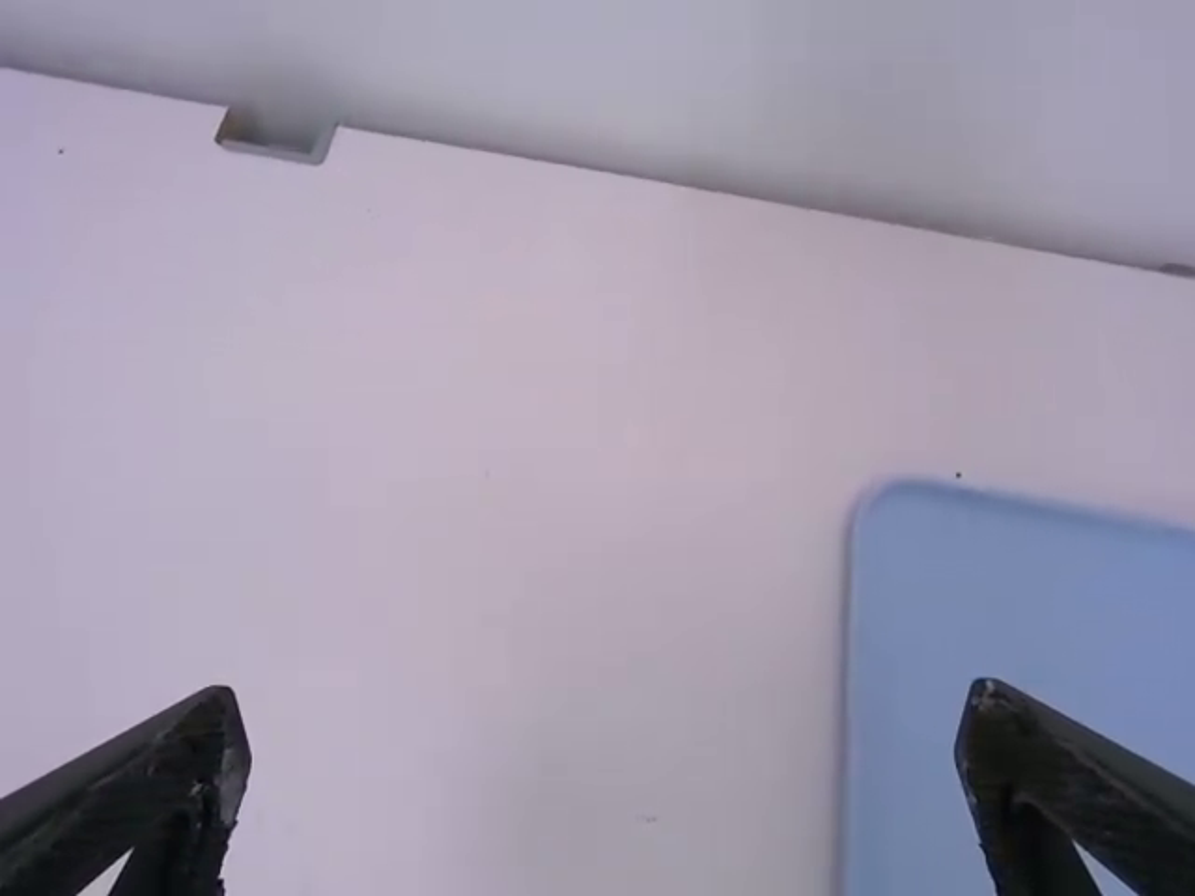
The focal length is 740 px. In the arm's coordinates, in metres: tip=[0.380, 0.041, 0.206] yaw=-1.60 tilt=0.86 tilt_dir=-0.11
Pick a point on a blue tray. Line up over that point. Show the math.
Blue tray: at (1065, 602)
Where the gripper would land: (554, 755)
Offset right in the image: about 0.254 m
Offset up in the image: about 0.069 m
Image right, in the arm's axes = (cos(yaw), sin(yaw)) = (cos(-1.60), sin(-1.60)) = (-0.029, -1.000)
Image up, in the arm's axes = (-sin(yaw), cos(yaw)) = (1.000, -0.029)
Move = offset right * image right + offset up * image up = 0.254 * (-0.029, -1.000) + 0.069 * (1.000, -0.029) = (0.062, -0.256) m
Target = tip + move = (0.380, 0.041) + (0.062, -0.256) = (0.442, -0.215) m
Distance to move = sqrt(0.062^2 + (-0.256)^2) = 0.263 m
Lined up to begin with (within 0.02 m)? 0.263 >= 0.02, so no
